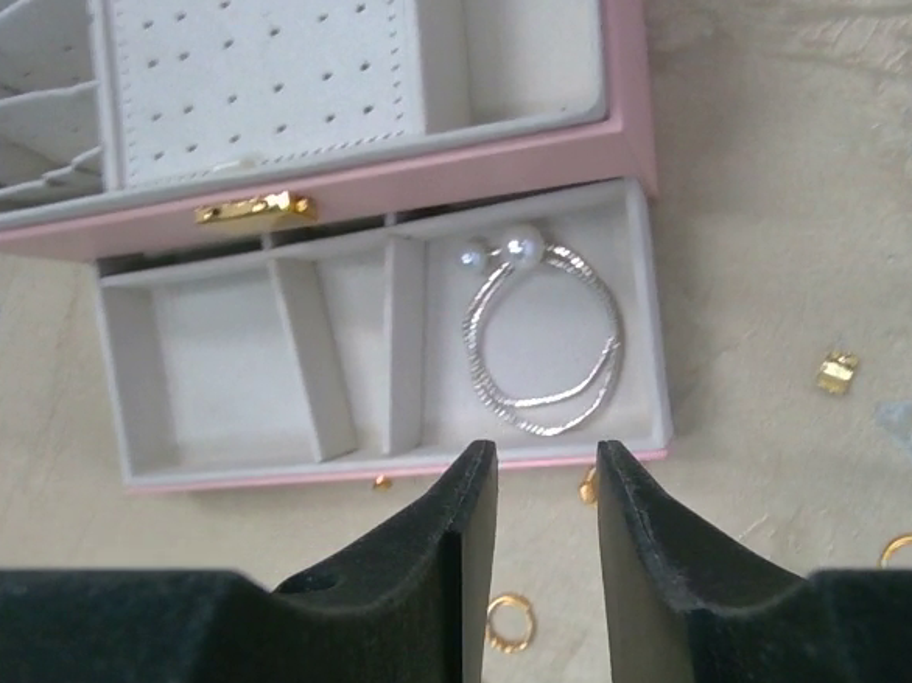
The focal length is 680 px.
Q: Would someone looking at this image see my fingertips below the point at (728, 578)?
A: No.
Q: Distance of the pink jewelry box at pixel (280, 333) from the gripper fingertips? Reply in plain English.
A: The gap from the gripper tips to the pink jewelry box at pixel (280, 333) is around 169 mm.
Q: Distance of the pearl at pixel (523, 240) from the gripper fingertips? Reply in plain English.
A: The gap from the gripper tips to the pearl at pixel (523, 240) is around 104 mm.
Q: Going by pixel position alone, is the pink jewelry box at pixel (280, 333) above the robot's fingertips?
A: Yes.
